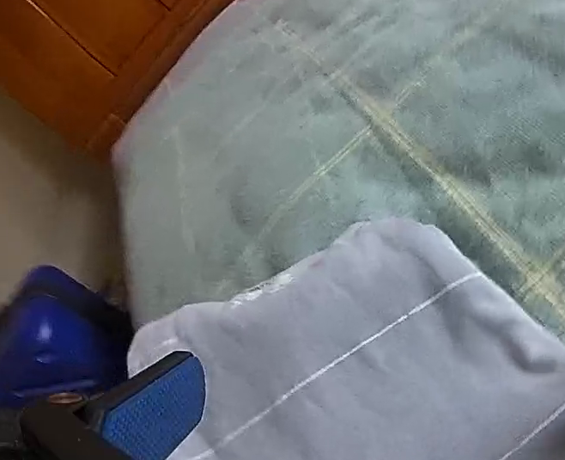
Estimate how far from the lens pixel (x=544, y=319) is.
=> 18.6 cm
What is the direct line distance between pixel (x=196, y=245) and pixel (x=544, y=319)?
=> 28.0 cm
Find which of pixel (x=59, y=251) and pixel (x=324, y=212) lies farther from the camera.
=> Pixel (x=59, y=251)
